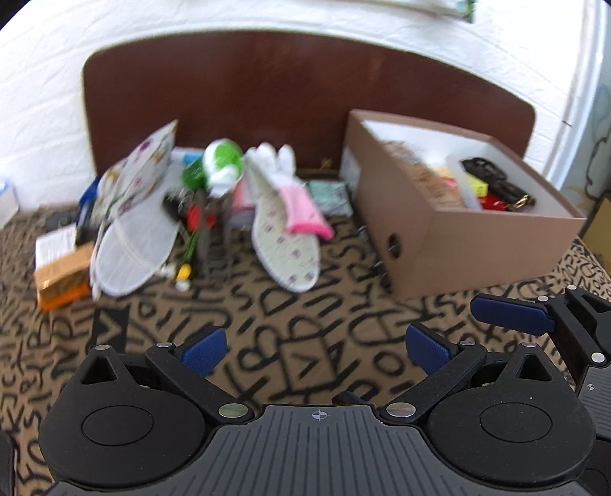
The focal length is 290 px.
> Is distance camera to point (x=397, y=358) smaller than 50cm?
Yes.
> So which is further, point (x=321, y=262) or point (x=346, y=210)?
point (x=346, y=210)
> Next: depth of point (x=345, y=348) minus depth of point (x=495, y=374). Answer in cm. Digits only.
15.6
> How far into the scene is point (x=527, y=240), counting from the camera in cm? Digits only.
25.8
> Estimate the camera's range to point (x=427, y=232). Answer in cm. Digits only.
22.3
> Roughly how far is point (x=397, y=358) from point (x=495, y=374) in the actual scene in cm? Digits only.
16.1
